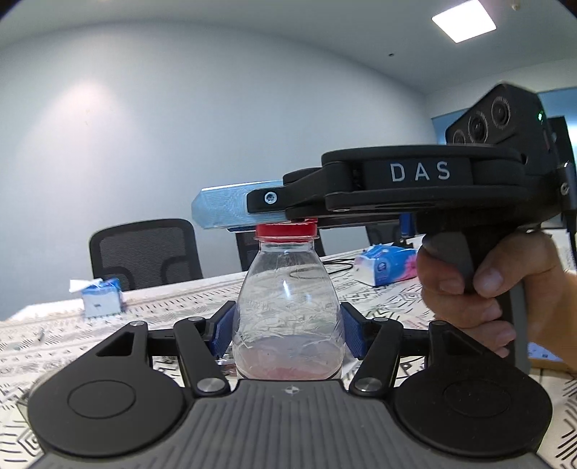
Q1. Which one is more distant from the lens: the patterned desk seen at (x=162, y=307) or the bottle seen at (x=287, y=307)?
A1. The patterned desk.

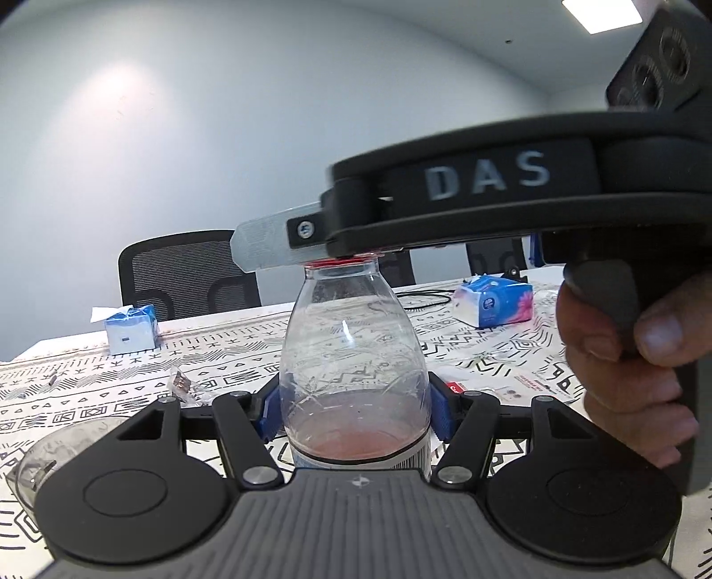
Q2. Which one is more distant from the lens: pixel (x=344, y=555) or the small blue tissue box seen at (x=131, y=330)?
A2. The small blue tissue box seen at (x=131, y=330).

